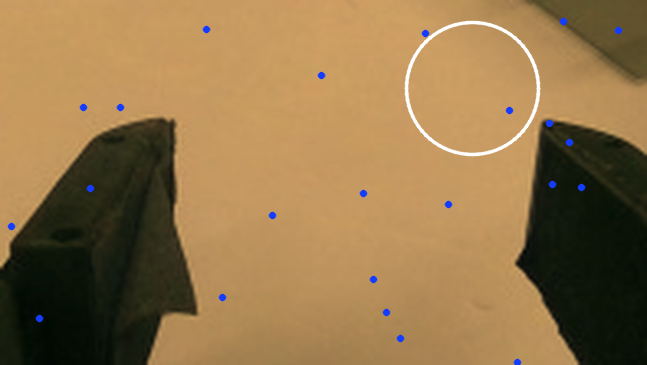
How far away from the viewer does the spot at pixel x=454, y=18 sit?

Around 228 mm.

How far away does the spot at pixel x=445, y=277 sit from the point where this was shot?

Around 166 mm.

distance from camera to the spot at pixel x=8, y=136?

Around 188 mm.

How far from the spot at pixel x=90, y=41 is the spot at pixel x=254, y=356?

Around 117 mm.

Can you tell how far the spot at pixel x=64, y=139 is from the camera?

Around 188 mm.

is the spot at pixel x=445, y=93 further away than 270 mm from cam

No.

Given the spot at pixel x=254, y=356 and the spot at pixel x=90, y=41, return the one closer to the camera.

The spot at pixel x=254, y=356.

